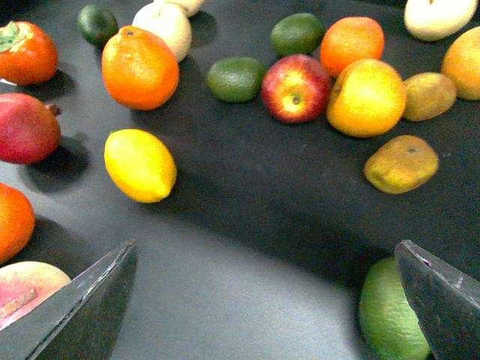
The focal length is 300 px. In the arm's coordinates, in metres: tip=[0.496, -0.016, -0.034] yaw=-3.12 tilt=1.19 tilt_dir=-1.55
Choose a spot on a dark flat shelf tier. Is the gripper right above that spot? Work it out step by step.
Dark flat shelf tier: at (247, 314)
Going straight down, the gripper lands at: (249, 349)
Error right in the image ≈ -0.001 m
Error up in the image ≈ 0.027 m
Image right, in the arm's axes = (cos(yaw), sin(yaw)) = (cos(-3.12), sin(-3.12)) = (-1.000, -0.022)
Image up, in the arm's axes = (-sin(yaw), cos(yaw)) = (0.022, -1.000)
Move = error right × image right + error up × image up = -0.001 × (-1.000, -0.022) + 0.027 × (0.022, -1.000) = (0.002, -0.027) m
New position = tip + move = (0.496, -0.016) + (0.002, -0.027) = (0.498, -0.043) m
Length of the move = √(0.002² + (-0.027)²) = 0.027 m
Lined up (within 0.02 m)? 0.027 ≥ 0.02, so no
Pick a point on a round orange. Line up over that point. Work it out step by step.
Round orange: at (140, 66)
Going straight down, the gripper lands at: (249, 349)
Error right in the image ≈ -0.124 m
Error up in the image ≈ 0.271 m
Image right, in the arm's axes = (cos(yaw), sin(yaw)) = (cos(-3.12), sin(-3.12)) = (-1.000, -0.022)
Image up, in the arm's axes = (-sin(yaw), cos(yaw)) = (0.022, -1.000)
Move = error right × image right + error up × image up = -0.124 × (-1.000, -0.022) + 0.271 × (0.022, -1.000) = (0.130, -0.268) m
New position = tip + move = (0.496, -0.016) + (0.130, -0.268) = (0.626, -0.284) m
Length of the move = √(0.130² + (-0.268)²) = 0.298 m
Lined up before moving (within 0.02 m)? 0.298 ≥ 0.02, so no
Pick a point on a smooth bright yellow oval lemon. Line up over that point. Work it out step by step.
Smooth bright yellow oval lemon: at (140, 164)
Going straight down, the gripper lands at: (249, 349)
Error right in the image ≈ -0.105 m
Error up in the image ≈ 0.146 m
Image right, in the arm's axes = (cos(yaw), sin(yaw)) = (cos(-3.12), sin(-3.12)) = (-1.000, -0.022)
Image up, in the arm's axes = (-sin(yaw), cos(yaw)) = (0.022, -1.000)
Move = error right × image right + error up × image up = -0.105 × (-1.000, -0.022) + 0.146 × (0.022, -1.000) = (0.108, -0.144) m
New position = tip + move = (0.496, -0.016) + (0.108, -0.144) = (0.604, -0.160) m
Length of the move = √(0.108² + (-0.144)²) = 0.180 m
Lined up before moving (within 0.02 m)? 0.180 ≥ 0.02, so no
